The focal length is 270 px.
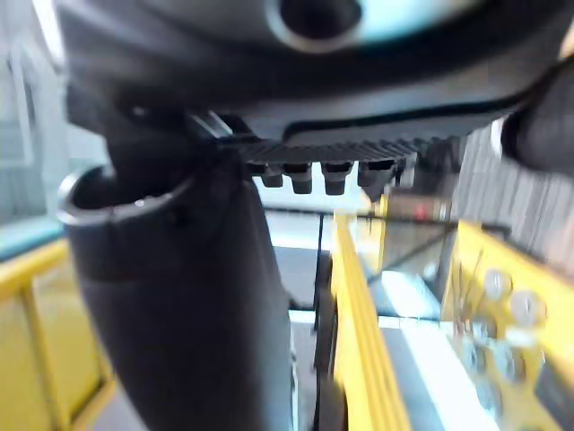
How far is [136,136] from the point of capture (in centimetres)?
5.7

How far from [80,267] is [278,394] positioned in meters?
0.058

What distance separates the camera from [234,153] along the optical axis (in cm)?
6.7

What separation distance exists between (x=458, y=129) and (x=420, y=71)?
2.2cm

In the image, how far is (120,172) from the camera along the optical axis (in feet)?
0.199

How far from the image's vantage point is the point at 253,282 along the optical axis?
6.3 cm

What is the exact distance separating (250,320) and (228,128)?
0.044m

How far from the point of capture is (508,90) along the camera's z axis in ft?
0.180

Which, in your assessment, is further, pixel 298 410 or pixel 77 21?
pixel 298 410

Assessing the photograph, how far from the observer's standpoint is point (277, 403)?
2.92 inches

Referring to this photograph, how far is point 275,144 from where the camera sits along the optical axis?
0.069 meters

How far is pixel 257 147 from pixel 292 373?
71 mm

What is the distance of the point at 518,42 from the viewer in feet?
0.157

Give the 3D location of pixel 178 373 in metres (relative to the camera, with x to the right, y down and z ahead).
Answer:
(-0.024, 0.033, 0.057)

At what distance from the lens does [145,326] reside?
0.053 meters

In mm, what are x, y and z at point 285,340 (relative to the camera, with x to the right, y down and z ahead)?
(-2, 35, 80)

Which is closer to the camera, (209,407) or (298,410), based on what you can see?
(209,407)

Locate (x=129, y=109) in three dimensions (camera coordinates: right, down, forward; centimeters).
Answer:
(-3.3, -2.2, 5.4)

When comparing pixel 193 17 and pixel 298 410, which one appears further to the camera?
pixel 298 410

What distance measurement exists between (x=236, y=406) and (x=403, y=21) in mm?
84
